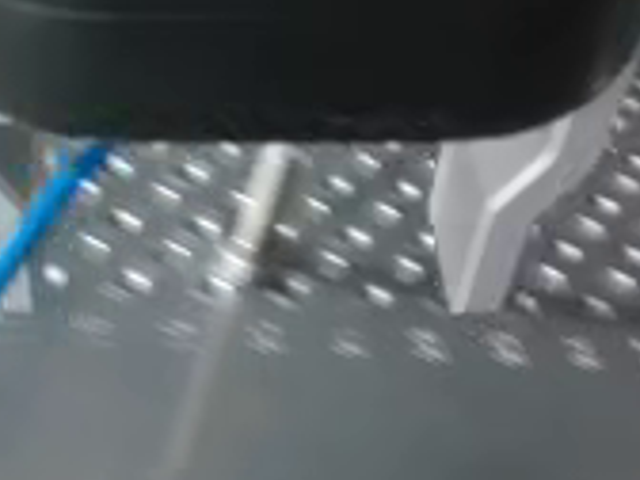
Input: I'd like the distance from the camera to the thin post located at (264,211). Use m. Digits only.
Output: 0.267
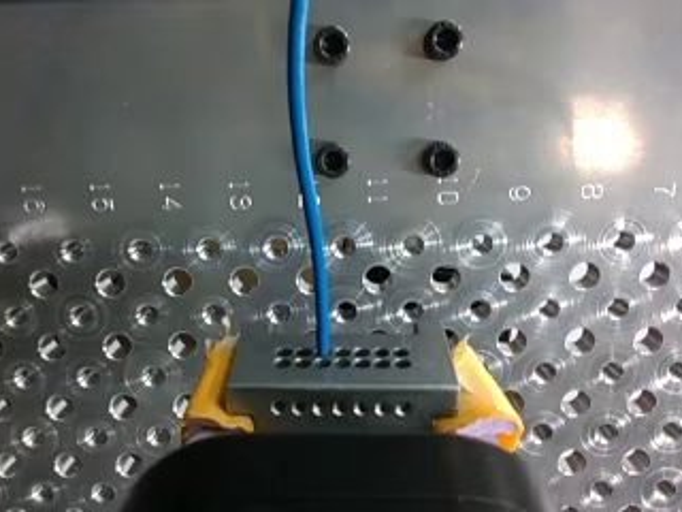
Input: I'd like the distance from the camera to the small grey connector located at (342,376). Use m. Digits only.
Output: 0.114
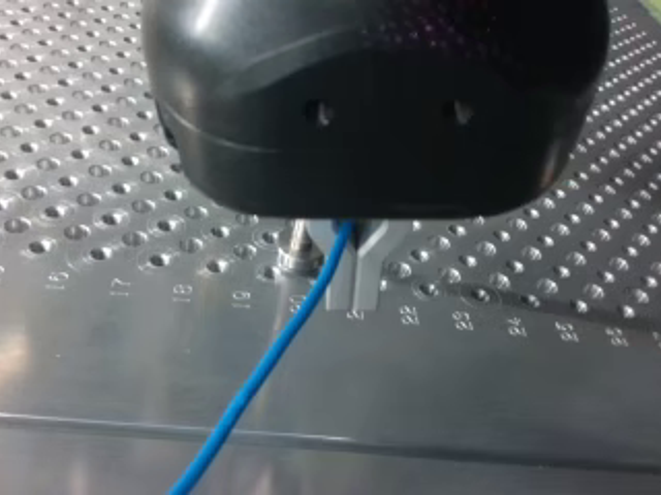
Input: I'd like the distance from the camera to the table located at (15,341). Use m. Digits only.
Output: 0.180
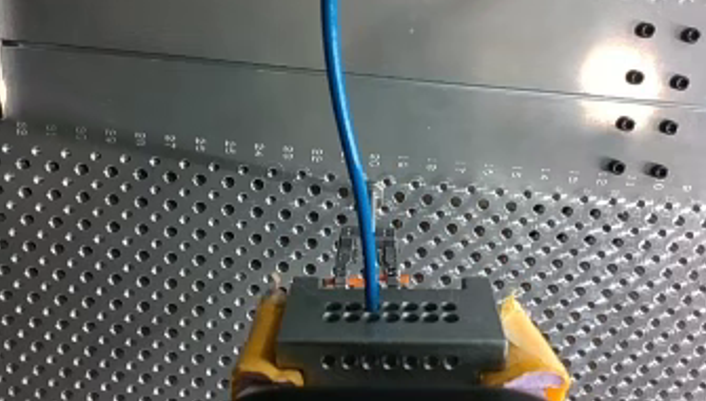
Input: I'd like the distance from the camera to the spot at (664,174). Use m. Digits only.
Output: 0.431
